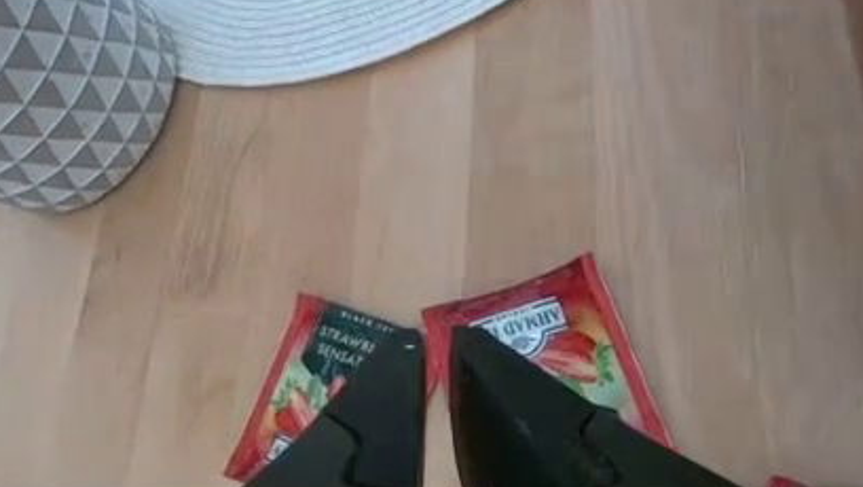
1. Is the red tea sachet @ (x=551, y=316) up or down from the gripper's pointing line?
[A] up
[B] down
B
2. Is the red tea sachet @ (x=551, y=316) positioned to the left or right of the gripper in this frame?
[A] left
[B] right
B
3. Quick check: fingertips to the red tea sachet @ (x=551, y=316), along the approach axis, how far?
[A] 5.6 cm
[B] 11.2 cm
B
